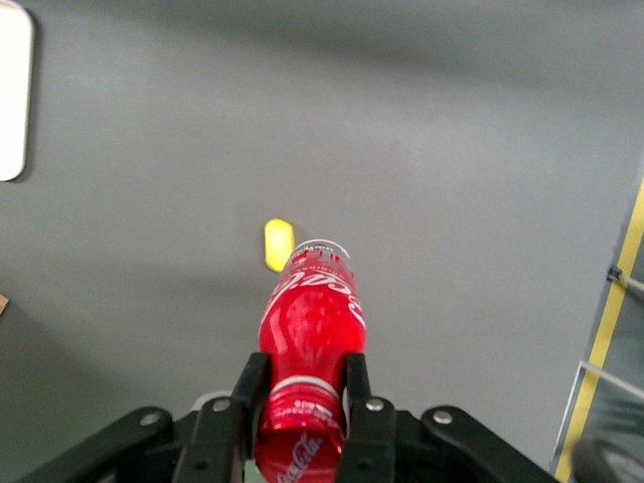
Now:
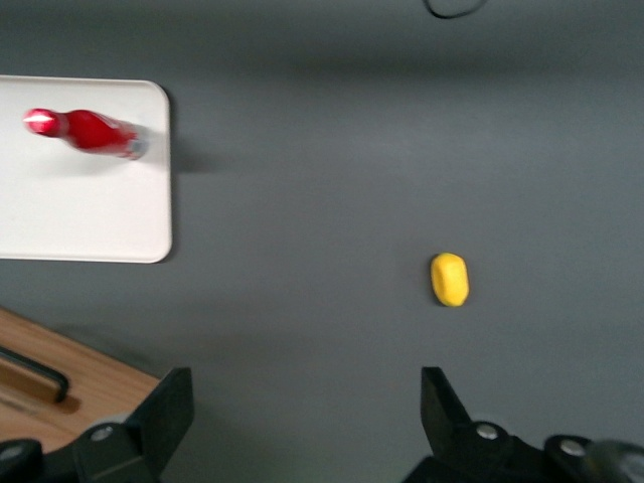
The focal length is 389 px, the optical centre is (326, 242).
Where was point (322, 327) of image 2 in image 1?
[159, 270]
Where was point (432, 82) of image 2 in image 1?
[289, 51]
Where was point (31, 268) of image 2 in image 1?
out of view
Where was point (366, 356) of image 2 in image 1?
[198, 306]
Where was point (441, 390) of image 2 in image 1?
on the gripper
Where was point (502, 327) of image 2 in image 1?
hidden
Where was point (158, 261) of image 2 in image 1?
[8, 180]
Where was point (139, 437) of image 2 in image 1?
on the gripper
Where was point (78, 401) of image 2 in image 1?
out of view
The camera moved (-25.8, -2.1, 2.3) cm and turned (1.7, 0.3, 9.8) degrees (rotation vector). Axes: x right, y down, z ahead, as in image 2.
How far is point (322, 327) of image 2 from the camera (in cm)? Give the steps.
In image 1: (159, 270)
Lens distortion: small
With the camera's turn undone = (159, 270) rotated by (-1.7, -0.3, -9.8) degrees = (164, 310)
Shift in x = 164 − 322 = -158 px
Pixels from centre = 164 − 326 = -162 px
Depth = (focal length × move right − pixels from centre × move ahead) / shift = (389 × (-25.8) − (-162) × 2.3) / (-158) = (-10036.2 − (-372.6)) / (-158) = -9663.6 / (-158) = 61.2 cm
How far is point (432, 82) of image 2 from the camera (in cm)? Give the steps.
In image 1: (289, 51)
Lens distortion: small
With the camera's turn undone = (289, 51) rotated by (-1.7, -0.3, -9.8) degrees = (257, 74)
Shift in x = 257 − 432 = -175 px
Pixels from centre = 257 − 326 = -69 px
Depth = (focal length × move right − pixels from centre × move ahead) / shift = (389 × (-25.8) − (-69) × 2.3) / (-175) = (-10036.2 − (-158.7)) / (-175) = -9877.5 / (-175) = 56.4 cm
